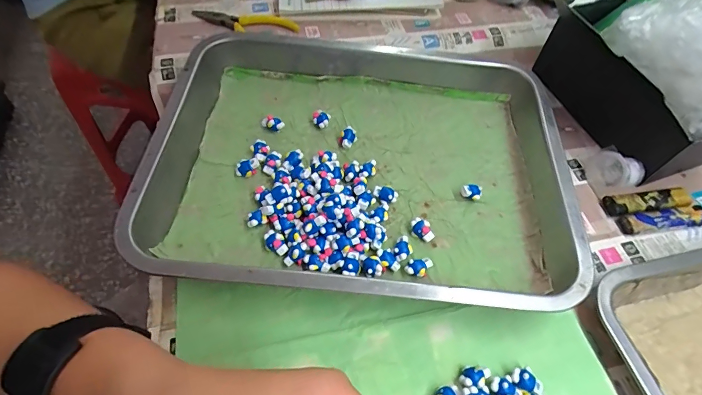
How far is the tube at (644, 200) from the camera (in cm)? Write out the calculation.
Edge pixels: (602, 207), (701, 195)
Physical size: about 9.4 cm
Size in the image = sqrt((701 - 602)^2 + (207 - 195)^2) = 100 px
Focal length: about 380 px
Depth = focal length * physical size / size in the image = 380 * 9.4 / 100 = 35.7 cm
